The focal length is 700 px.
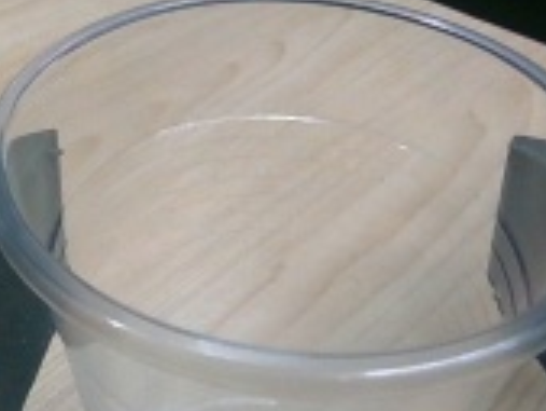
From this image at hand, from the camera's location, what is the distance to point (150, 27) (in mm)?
107

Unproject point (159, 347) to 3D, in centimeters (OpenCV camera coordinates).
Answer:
(-1.0, 1.2, 6.1)

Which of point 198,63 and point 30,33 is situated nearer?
point 198,63

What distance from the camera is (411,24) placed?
4.54 inches

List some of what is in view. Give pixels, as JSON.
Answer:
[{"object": "clear plastic cup", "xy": [292, 309]}]

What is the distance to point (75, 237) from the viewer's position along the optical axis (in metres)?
0.112

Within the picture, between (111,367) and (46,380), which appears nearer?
(111,367)

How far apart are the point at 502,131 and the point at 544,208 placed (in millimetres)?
16

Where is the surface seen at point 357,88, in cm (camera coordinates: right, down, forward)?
(1.5, -2.1, 12.9)

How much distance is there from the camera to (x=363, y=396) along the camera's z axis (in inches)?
2.49

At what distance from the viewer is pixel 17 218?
71 mm

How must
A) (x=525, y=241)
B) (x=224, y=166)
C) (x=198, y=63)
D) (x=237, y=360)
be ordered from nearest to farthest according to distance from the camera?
1. (x=237, y=360)
2. (x=525, y=241)
3. (x=198, y=63)
4. (x=224, y=166)

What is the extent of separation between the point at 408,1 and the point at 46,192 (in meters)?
0.347

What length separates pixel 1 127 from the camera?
0.081 m

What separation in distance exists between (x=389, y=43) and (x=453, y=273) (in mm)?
41

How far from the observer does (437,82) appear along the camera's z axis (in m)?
0.118

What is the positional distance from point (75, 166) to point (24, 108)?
0.019 m

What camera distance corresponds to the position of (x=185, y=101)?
12.5 centimetres
